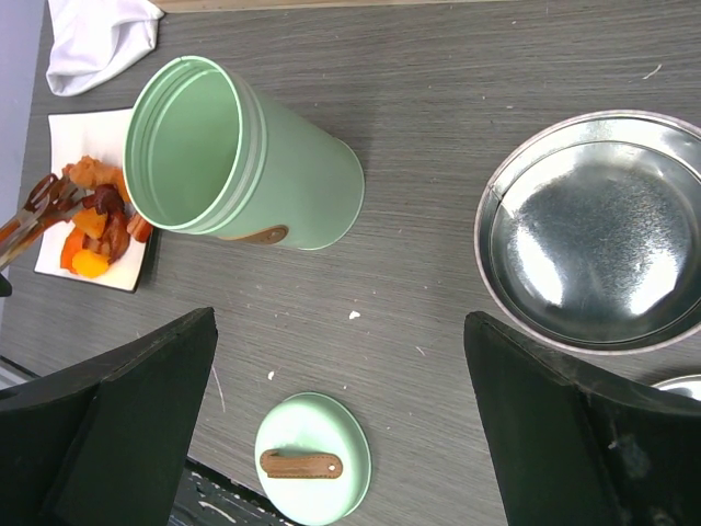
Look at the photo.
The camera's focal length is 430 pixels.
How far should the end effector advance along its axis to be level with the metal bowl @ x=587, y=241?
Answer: 11.5 centimeters
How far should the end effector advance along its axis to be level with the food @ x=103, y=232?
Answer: 25.1 centimeters
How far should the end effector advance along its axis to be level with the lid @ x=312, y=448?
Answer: 3.1 centimeters
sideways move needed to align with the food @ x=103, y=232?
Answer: Left 26.5 centimeters
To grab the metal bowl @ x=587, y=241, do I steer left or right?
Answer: Right
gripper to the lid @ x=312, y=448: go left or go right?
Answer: Left
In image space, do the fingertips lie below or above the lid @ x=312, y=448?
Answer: Above
